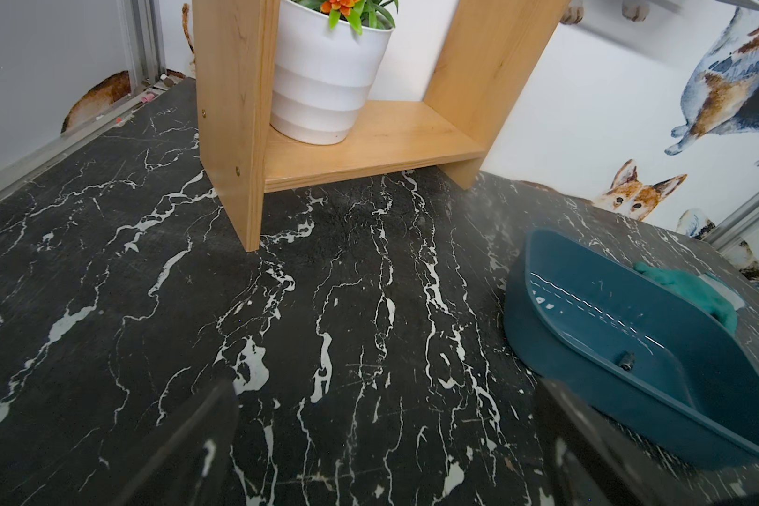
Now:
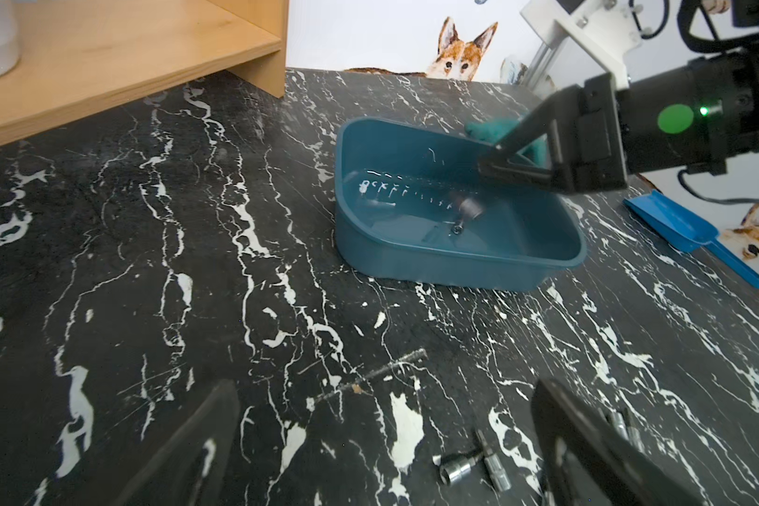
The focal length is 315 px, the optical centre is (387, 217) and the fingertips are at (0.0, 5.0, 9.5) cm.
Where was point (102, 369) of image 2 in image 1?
[339, 343]
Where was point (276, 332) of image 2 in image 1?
[448, 377]
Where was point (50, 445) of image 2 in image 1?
[309, 377]
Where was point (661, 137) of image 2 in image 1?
out of view
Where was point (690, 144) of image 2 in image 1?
out of view
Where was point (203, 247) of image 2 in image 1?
[404, 285]
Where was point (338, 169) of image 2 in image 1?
[526, 265]
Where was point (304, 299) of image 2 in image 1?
[471, 360]
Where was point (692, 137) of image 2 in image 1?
out of view
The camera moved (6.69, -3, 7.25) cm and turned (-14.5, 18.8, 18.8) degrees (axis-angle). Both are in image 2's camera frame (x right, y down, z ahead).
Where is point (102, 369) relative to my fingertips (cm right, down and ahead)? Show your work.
Match in image 1: (339, 343)
Lens distortion: small
Corrected for the turn = (339, 343) rotated by (14.5, -18.8, -18.8) degrees = (266, 290)
Shift in x = 266 - 102 = 164 px
Pixels from centre = 266 - 387 = -121 px
Depth = (focal length × move right - pixels from centre × move ahead) / shift = (315 × 6.69 - (-121) × 7.25) / 164 = (2107.35 - (-877.25)) / 164 = 2984.6 / 164 = 18.2 cm
Right of the camera ≈ -16.5 cm
Down from the camera ≈ 8.3 cm
Offset = (right, down, depth) - fingertips = (-16.5, 8.3, 18.2) - (0.0, 5.0, 9.5) = (-16.5, 3.3, 8.7) cm
If I closed now, would that point be between the fingertips? no
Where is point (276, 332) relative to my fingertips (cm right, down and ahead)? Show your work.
Match in image 1: (448, 377)
Lens distortion: small
Corrected for the turn = (448, 377) rotated by (14.5, -18.8, -18.8) degrees = (375, 276)
Shift in x = 375 - 276 = 99 px
Pixels from centre = 375 - 387 = -12 px
Depth = (focal length × move right - pixels from centre × move ahead) / shift = (315 × 6.69 - (-12) × 7.25) / 99 = (2107.35 - (-87)) / 99 = 2194.35 / 99 = 22.2 cm
Right of the camera ≈ -7.8 cm
Down from the camera ≈ 7.6 cm
Offset = (right, down, depth) - fingertips = (-7.8, 7.6, 22.2) - (0.0, 5.0, 9.5) = (-7.8, 2.6, 12.7) cm
If I closed now, would that point be between the fingertips? no
